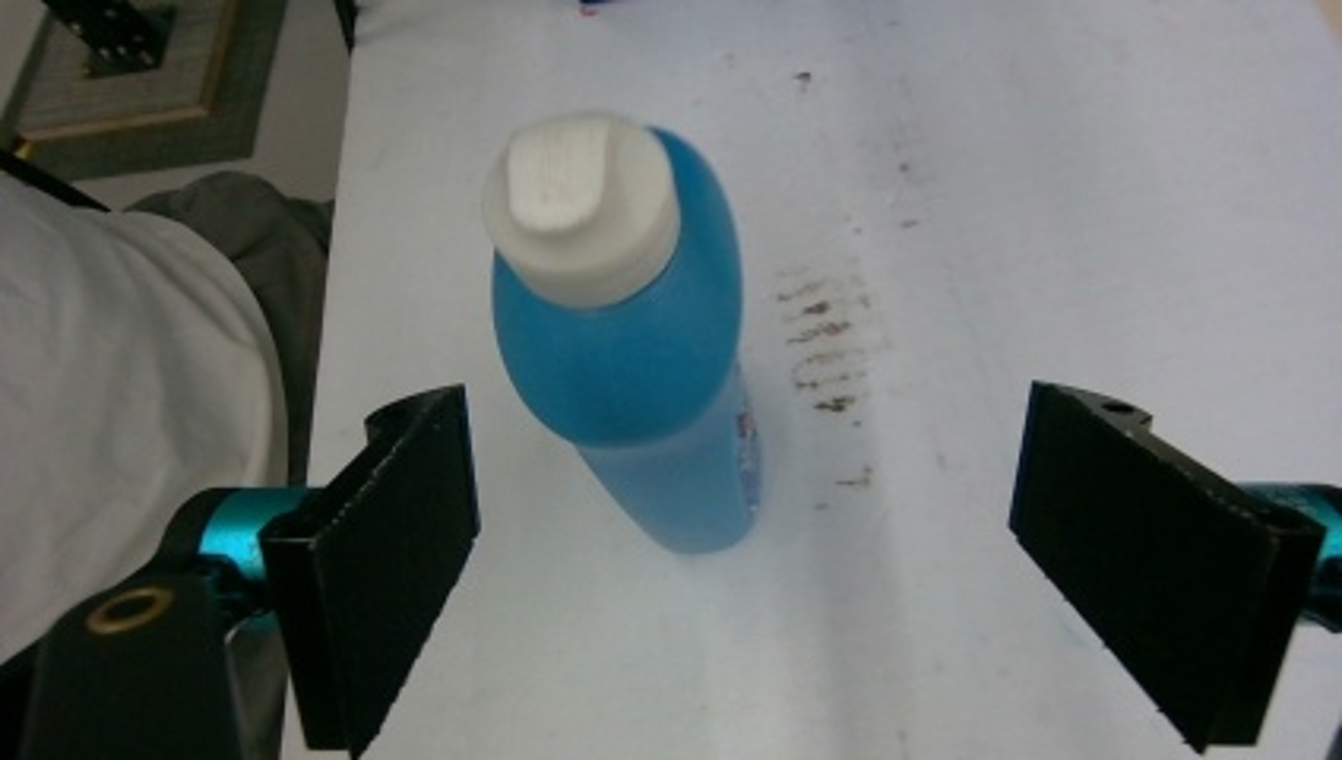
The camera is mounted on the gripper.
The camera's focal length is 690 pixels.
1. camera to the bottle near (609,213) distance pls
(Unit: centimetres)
10.5cm.
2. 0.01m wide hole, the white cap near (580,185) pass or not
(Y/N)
N.
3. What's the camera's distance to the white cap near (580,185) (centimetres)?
10.4cm.
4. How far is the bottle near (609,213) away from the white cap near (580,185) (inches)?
0.2in.
